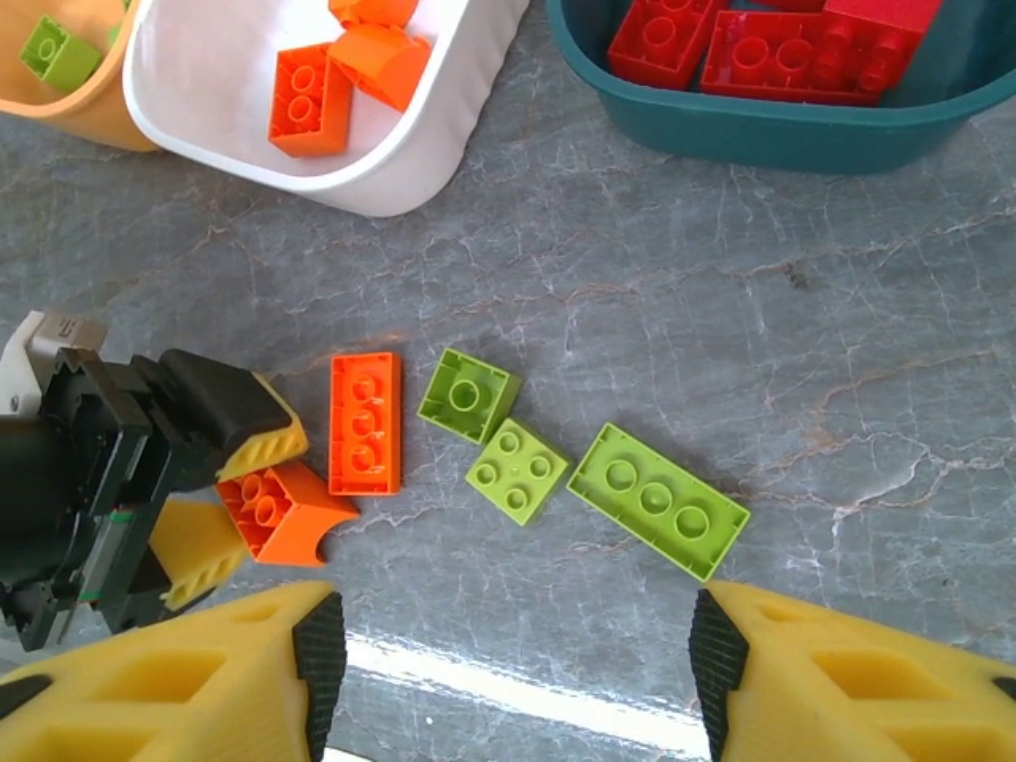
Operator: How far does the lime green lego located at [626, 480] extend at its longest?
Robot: around 0.06m
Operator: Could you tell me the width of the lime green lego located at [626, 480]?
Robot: around 0.03m
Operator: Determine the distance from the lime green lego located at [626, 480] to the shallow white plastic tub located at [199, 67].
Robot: around 0.29m
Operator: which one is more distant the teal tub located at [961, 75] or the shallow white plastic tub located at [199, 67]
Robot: the shallow white plastic tub
